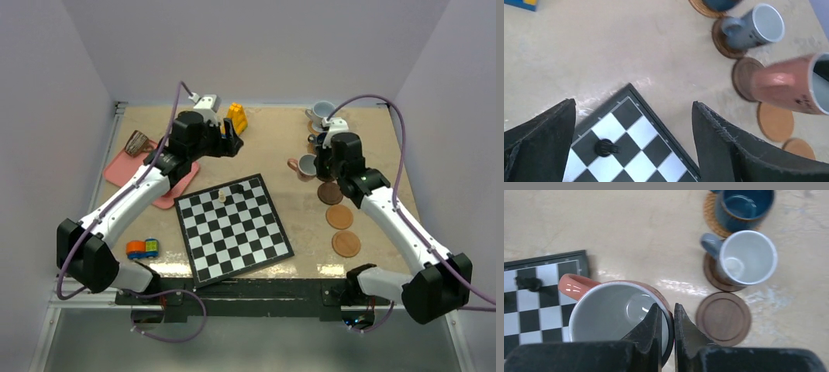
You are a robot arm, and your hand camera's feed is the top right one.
Question: depth of the coppery pink cup at (785, 86)
Use millimeters. Reply in plain English.
Answer: From the viewpoint of this photo, the coppery pink cup at (785, 86) is 275 mm away.

Question: Is the coppery pink cup at (785, 86) leftward or rightward of the gripper? Reply in plain English.
Answer: Measured against the claw, the coppery pink cup at (785, 86) lies right.

